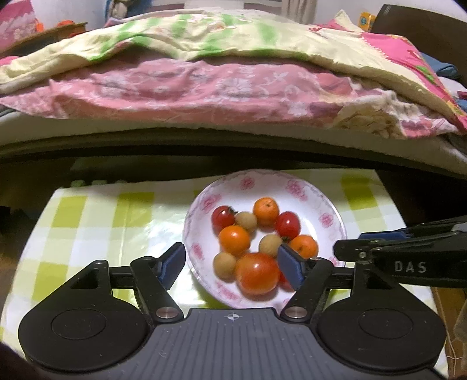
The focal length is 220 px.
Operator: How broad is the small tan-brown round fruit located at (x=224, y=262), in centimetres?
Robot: 2.2 cm
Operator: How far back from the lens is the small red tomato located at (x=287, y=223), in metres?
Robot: 0.243 m
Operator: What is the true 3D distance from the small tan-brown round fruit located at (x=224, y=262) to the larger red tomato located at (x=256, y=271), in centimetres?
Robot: 3.6 cm
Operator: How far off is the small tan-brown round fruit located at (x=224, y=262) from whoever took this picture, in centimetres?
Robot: 21.3 cm
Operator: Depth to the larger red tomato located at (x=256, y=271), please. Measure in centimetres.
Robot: 19.4 cm
